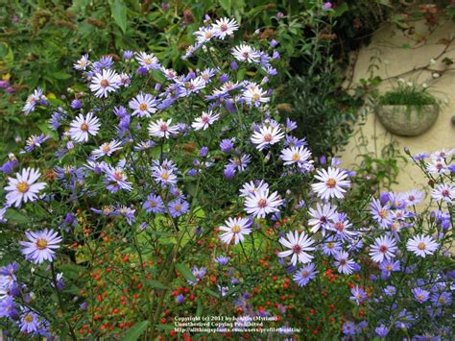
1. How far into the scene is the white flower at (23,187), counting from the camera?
~65.4 cm
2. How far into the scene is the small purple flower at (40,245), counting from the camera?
~66.4 cm
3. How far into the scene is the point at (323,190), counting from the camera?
~68.6 cm
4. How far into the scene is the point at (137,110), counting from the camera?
~73.4 cm
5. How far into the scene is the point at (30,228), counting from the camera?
~68.1 cm
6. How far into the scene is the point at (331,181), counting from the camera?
~69.0 cm
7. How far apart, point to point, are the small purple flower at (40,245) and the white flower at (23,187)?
~5.4 cm
